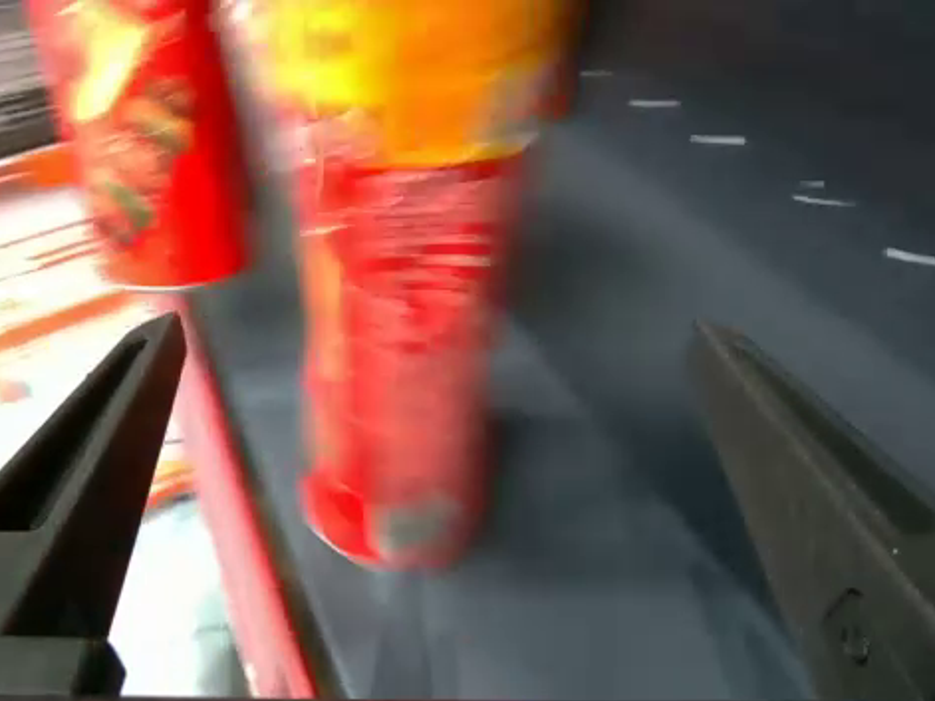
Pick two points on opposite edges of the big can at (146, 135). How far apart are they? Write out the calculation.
Actual size: about 6.2 cm
Edges: (74, 152), (232, 116)
Apparent size = sqrt((232 - 74)^2 + (152 - 116)^2) = 162 px
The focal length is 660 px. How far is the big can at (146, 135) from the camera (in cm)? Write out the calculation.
Depth = focal length * actual size / apparent size = 660 * 6.2 / 162 = 25.3 cm
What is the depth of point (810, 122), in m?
0.304
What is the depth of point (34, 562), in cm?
7.1
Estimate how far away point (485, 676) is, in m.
0.222
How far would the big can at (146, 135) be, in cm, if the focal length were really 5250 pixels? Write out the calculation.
Depth = focal length * actual size / apparent size = 5250 * 6.2 / 162 = 200.9 cm
